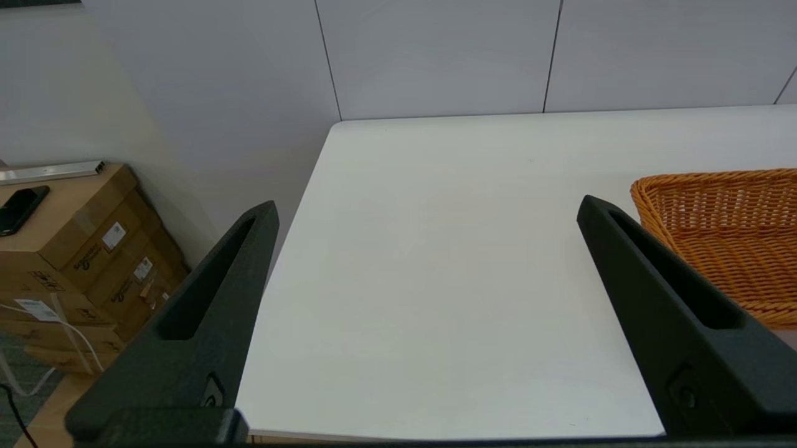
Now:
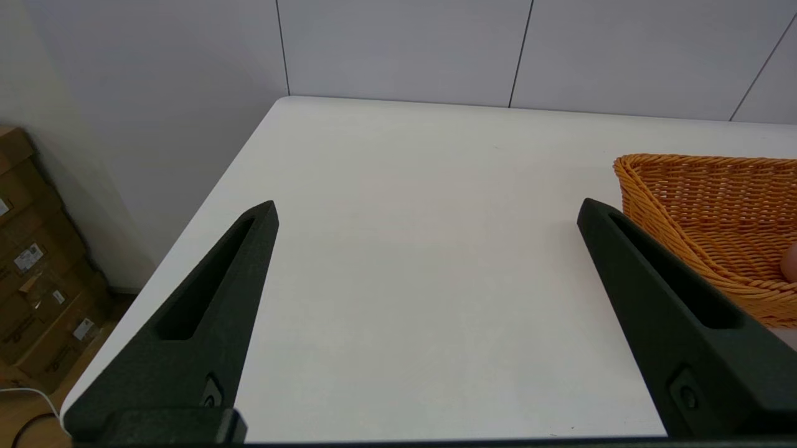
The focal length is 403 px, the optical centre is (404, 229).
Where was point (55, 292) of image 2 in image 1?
[163, 294]
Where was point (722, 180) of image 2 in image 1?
[739, 192]
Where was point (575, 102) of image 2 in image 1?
[608, 101]
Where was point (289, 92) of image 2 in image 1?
[341, 117]
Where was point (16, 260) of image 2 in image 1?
[135, 272]
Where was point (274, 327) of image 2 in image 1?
[354, 344]
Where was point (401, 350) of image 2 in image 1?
[451, 359]
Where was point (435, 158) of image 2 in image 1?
[474, 178]
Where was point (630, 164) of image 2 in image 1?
[645, 188]
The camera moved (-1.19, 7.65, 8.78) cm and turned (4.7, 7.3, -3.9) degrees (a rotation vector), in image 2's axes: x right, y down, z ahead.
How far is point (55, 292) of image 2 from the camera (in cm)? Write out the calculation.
In image 1: (163, 294)
Lens distortion: small
Corrected for the turn = (163, 294) rotated by (-4.7, -7.3, 3.9) degrees = (77, 316)
Parallax in y = 316 - 292 = 24 px
Pixels from centre = 316 - 229 = 87 px
Depth = (focal length * move down - pixels from centre * move ahead) / parallax = (403 * 7.65 - 87 * 8.78) / 24 = (3082.95 - 763.86) / 24 = 2319.09 / 24 = 96.6 cm
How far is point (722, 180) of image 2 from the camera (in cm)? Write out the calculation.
In image 1: (739, 192)
Lens distortion: small
Corrected for the turn = (739, 192) rotated by (-4.7, -7.3, 3.9) degrees = (660, 246)
Parallax in y = 246 - 180 = 66 px
Pixels from centre = 246 - 229 = 17 px
Depth = (focal length * move down - pixels from centre * move ahead) / parallax = (403 * 7.65 - 17 * 8.78) / 66 = (3082.95 - 149.26) / 66 = 2933.69 / 66 = 44.4 cm
